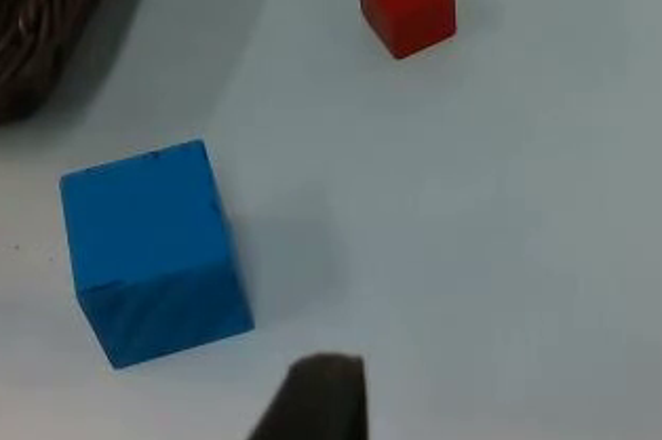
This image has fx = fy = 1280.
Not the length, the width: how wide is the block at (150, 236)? 1.9 inches
